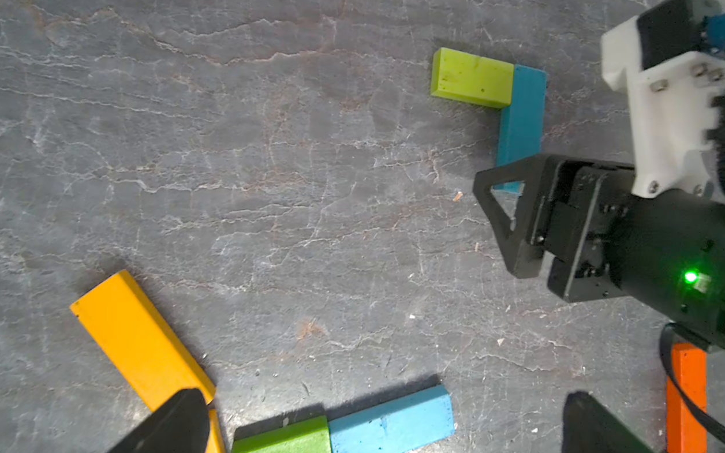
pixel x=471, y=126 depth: 28.8 cm
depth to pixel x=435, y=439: 28.1 cm
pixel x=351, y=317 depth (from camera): 27.6 cm
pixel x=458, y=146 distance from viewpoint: 28.6 cm
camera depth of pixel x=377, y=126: 27.2 cm
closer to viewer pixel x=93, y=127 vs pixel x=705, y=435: pixel x=93, y=127
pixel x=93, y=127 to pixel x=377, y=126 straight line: 17.5 cm
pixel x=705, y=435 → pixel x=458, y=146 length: 32.9 cm
